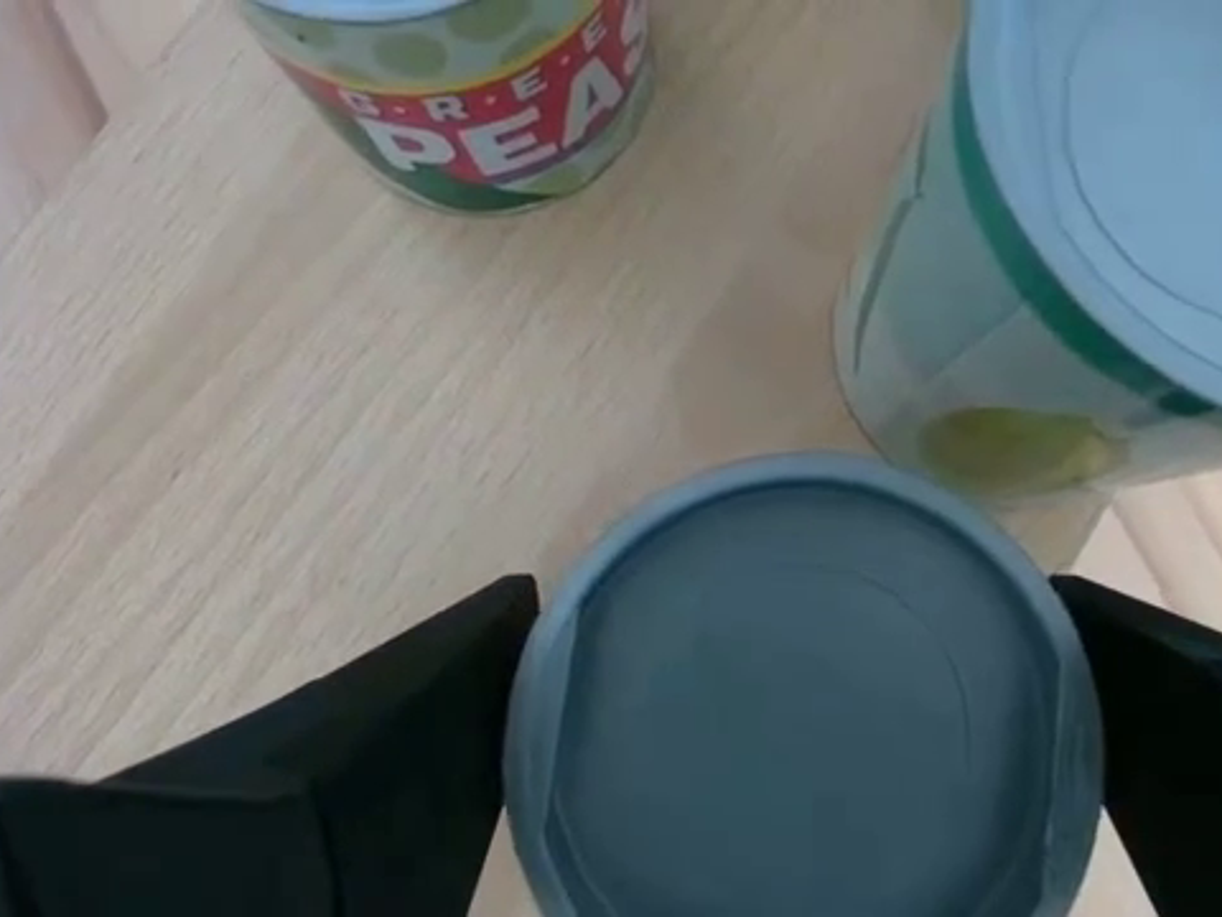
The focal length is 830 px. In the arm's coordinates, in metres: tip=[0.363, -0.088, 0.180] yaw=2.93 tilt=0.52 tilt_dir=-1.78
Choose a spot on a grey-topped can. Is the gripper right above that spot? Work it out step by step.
Grey-topped can: pixel (795, 686)
Where the gripper would land: (803, 604)
Gap right in the picture ≈ -0.002 m
Gap up in the picture ≈ -0.009 m
Picture right, in the arm's axes = (cos(yaw), sin(yaw)) = (cos(2.93), sin(2.93)) = (-0.978, 0.210)
Picture up, in the arm's axes = (-sin(yaw), cos(yaw)) = (-0.210, -0.978)
Move = gap right × picture right + gap up × picture up = -0.002 × (-0.978, 0.210) + (-0.009) × (-0.210, -0.978) = (0.004, 0.008) m
Goal = tip + move = (0.363, -0.088) + (0.004, 0.008) = (0.367, -0.080) m
Length of the move = √(0.004² + 0.008²) = 0.009 m
Lined up (within 0.02 m)? 0.009 < 0.02, so yes
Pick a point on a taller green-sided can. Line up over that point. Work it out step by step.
Taller green-sided can: pixel (1190, 243)
Where the gripper would land: (803, 604)
Gap right in the picture ≈ 0.031 m
Gap up in the picture ≈ 0.032 m
Picture right, in the arm's axes = (cos(yaw), sin(yaw)) = (cos(2.93), sin(2.93)) = (-0.978, 0.210)
Picture up, in the arm's axes = (-sin(yaw), cos(yaw)) = (-0.210, -0.978)
Move = gap right × picture right + gap up × picture up = 0.031 × (-0.978, 0.210) + 0.032 × (-0.210, -0.978) = (-0.037, -0.025) m
Goal = tip + move = (0.363, -0.088) + (-0.037, -0.025) = (0.326, -0.113) m
Length of the move = √((-0.037)² + (-0.025)²) = 0.045 m
Lined up already (within 0.02 m)? 0.045 ≥ 0.02, so no
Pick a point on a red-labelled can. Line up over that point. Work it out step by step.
Red-labelled can: pixel (464, 90)
Where the gripper would land: (803, 604)
Gap right in the picture ≈ -0.047 m
Gap up in the picture ≈ 0.072 m
Picture right, in the arm's axes = (cos(yaw), sin(yaw)) = (cos(2.93), sin(2.93)) = (-0.978, 0.210)
Picture up, in the arm's axes = (-sin(yaw), cos(yaw)) = (-0.210, -0.978)
Move = gap right × picture right + gap up × picture up = -0.047 × (-0.978, 0.210) + 0.072 × (-0.210, -0.978) = (0.031, -0.080) m
Goal = tip + move = (0.363, -0.088) + (0.031, -0.080) = (0.394, -0.168) m
Length of the move = √(0.031² + (-0.080)²) = 0.086 m
Lined up already (within 0.02 m)? 0.086 ≥ 0.02, so no
